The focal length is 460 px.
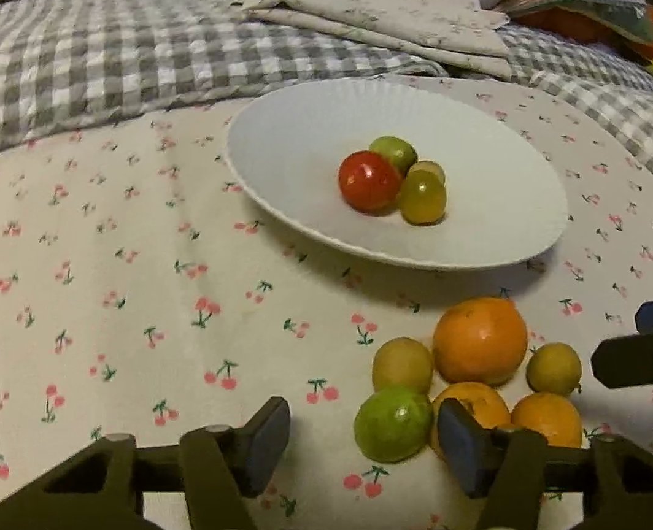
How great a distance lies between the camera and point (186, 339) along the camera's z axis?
0.666 feet

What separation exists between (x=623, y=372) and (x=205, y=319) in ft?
0.594

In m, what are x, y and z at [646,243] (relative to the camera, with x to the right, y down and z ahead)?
(0.248, -0.022, 0.294)

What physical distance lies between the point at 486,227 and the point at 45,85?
363mm

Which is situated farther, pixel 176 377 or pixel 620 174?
pixel 620 174

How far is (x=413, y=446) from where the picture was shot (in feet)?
0.522

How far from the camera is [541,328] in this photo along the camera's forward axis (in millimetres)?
226

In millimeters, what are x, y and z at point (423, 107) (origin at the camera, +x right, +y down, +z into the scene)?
(74, -124, 337)

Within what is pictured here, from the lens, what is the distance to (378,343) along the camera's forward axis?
0.214 metres

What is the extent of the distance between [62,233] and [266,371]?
159 millimetres

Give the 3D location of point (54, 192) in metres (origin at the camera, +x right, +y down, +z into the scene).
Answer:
(-0.188, -0.053, 0.272)

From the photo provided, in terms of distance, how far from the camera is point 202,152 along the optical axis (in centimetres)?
32.0

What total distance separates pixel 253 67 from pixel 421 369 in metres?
0.311

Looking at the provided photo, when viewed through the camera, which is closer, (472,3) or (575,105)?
(575,105)

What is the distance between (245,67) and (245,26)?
6.6 cm

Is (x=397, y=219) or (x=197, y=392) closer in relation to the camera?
(x=197, y=392)

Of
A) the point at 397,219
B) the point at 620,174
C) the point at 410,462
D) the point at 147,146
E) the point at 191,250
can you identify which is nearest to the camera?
the point at 410,462

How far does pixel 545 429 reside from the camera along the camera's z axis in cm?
15.2

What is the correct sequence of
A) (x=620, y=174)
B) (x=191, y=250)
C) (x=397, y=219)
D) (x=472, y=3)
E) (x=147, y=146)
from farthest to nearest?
1. (x=472, y=3)
2. (x=620, y=174)
3. (x=147, y=146)
4. (x=397, y=219)
5. (x=191, y=250)

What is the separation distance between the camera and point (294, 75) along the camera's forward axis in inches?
15.16

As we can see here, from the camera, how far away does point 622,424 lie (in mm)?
184

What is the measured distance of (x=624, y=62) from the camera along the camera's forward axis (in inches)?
25.16

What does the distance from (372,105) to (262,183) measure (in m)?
0.140
